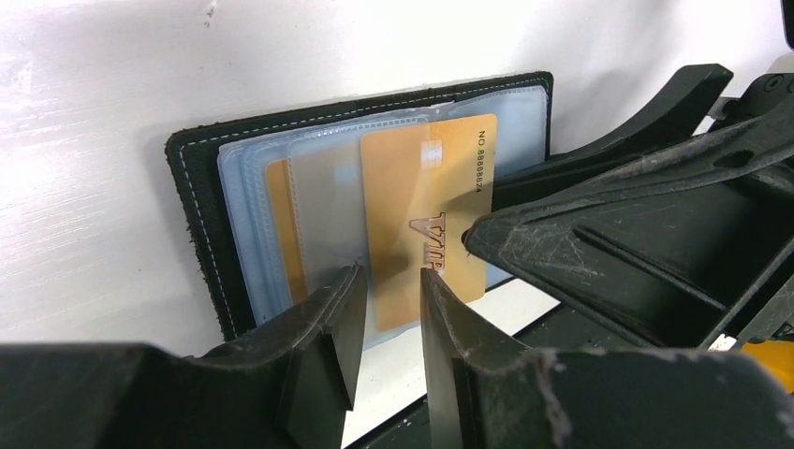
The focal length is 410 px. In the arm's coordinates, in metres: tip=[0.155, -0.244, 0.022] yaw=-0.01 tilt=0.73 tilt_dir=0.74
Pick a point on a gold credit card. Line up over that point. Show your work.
Gold credit card: pixel (426, 210)
Spot straight below the gripper: (378, 264)
Offset right in the picture ≈ 0.020 m
Offset up in the picture ≈ 0.018 m
Picture right, in the arm's axes = (cos(yaw), sin(yaw)) = (cos(-0.01), sin(-0.01)) = (1.000, -0.010)
Picture up, in the arm's axes = (-sin(yaw), cos(yaw)) = (0.010, 1.000)
Move = offset right × picture right + offset up × picture up = 0.020 × (1.000, -0.010) + 0.018 × (0.010, 1.000) = (0.020, 0.018) m
Target = tip + move = (0.155, -0.244) + (0.020, 0.018) = (0.175, -0.226) m
Length of the move = √(0.020² + 0.018²) = 0.027 m
Lined up already (within 0.02 m)? 0.027 ≥ 0.02, so no
